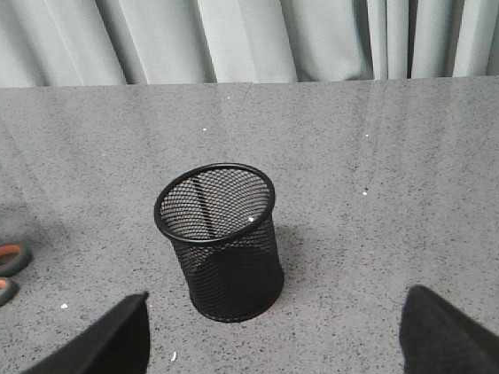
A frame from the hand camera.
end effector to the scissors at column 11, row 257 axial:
289 millimeters
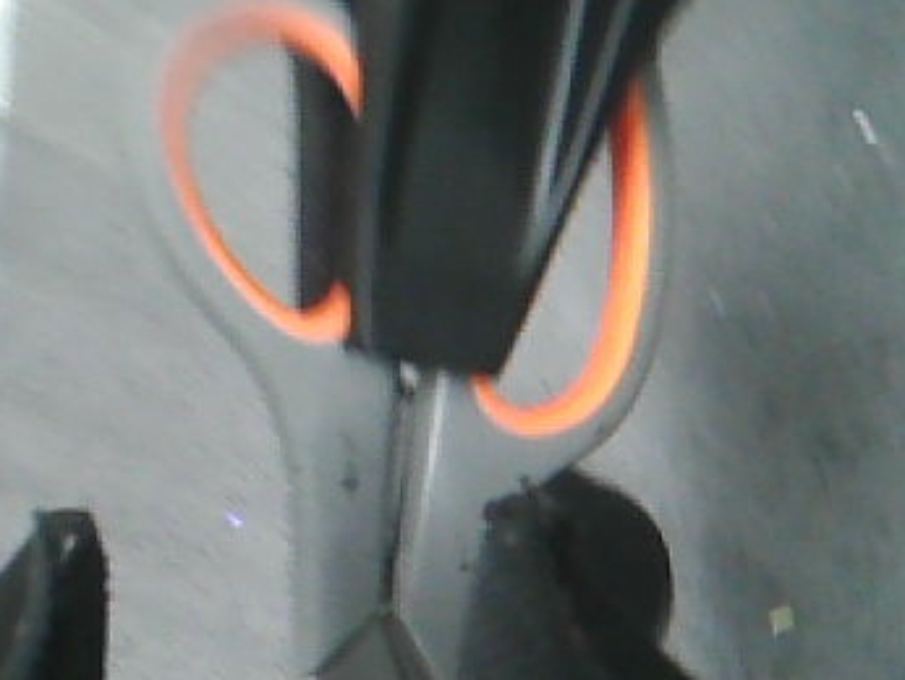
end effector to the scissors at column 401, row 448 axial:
59 millimeters
